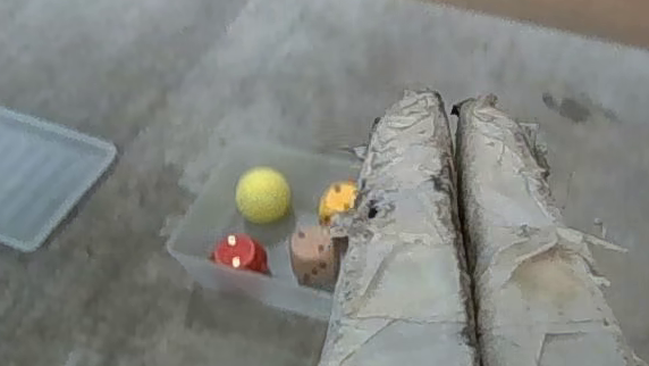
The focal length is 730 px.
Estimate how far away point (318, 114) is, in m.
1.03
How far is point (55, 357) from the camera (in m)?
0.81
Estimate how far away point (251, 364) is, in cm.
78.8
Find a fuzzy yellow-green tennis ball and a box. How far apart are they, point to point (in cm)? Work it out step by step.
Fuzzy yellow-green tennis ball: pixel (261, 194), depth ≈ 86.8 cm
Box: pixel (311, 172), depth ≈ 90.2 cm
Difference across the image ≈ 6.2 cm
Depth difference = 90.2 − 86.8 = 3.4 cm
Total distance = √(difference across the image² + depth difference²) = √(6.2² + 3.4²) = 7.1 cm
